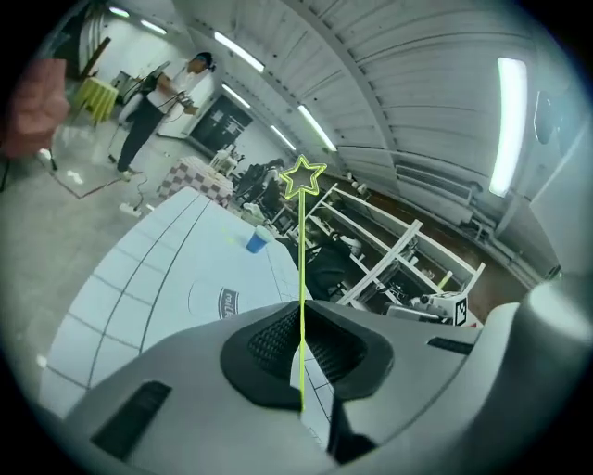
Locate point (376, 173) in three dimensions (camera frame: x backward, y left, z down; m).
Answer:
(-2.997, -1.907, -1.510)

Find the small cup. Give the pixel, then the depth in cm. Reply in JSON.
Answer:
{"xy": [258, 242], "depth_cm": 49.2}

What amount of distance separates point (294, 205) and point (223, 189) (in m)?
3.331

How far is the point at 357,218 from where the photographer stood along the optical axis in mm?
3038

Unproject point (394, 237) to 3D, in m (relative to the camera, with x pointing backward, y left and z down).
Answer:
(-2.309, -1.779, 0.035)

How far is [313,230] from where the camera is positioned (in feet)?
10.148

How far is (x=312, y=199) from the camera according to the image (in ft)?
12.598

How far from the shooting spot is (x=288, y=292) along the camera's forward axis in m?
0.467

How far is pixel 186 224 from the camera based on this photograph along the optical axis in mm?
336

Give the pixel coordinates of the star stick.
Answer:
[303, 277]

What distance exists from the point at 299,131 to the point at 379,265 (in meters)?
4.623

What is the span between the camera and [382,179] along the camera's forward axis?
3032 mm

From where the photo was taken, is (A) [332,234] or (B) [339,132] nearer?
(A) [332,234]

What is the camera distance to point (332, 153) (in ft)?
12.031

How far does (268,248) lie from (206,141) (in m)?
6.164

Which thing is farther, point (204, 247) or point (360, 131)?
point (360, 131)

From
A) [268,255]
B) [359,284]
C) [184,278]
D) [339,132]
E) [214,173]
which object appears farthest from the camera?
[339,132]

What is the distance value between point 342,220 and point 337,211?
241 millimetres

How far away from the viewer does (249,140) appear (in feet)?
14.959
